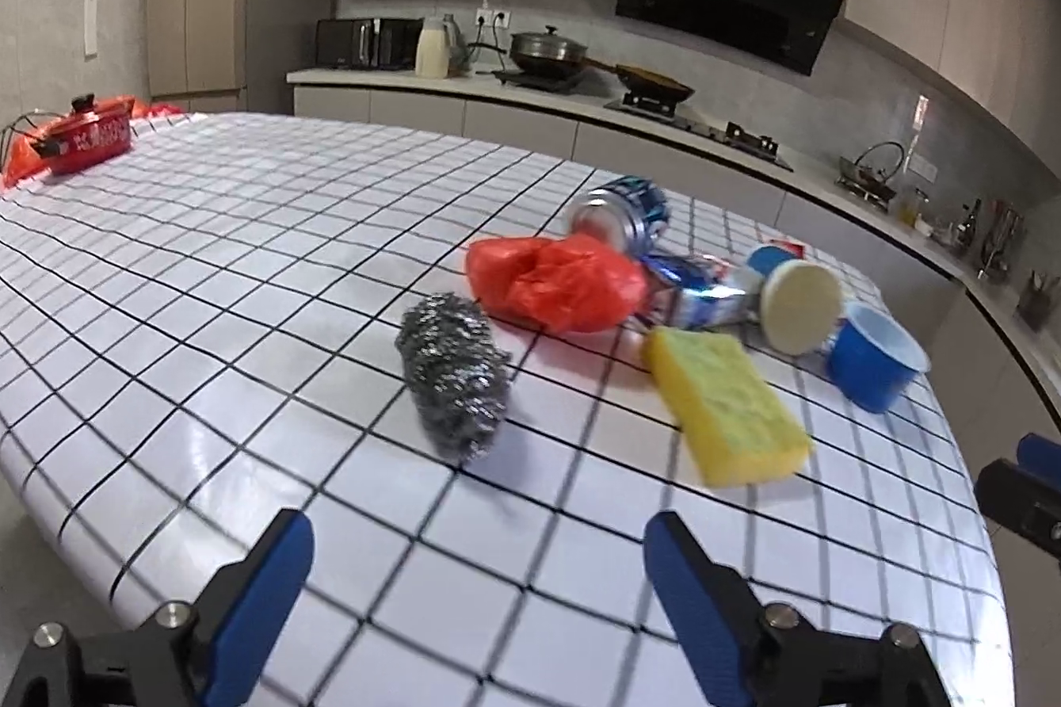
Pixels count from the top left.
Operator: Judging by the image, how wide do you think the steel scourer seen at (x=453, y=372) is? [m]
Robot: approximately 0.045 meters
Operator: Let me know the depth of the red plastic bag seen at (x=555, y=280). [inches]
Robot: approximately 10.0 inches
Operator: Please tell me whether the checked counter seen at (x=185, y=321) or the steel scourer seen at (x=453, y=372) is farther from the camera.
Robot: the checked counter
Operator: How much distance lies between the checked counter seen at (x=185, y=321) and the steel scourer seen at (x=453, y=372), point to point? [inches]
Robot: approximately 7.1 inches
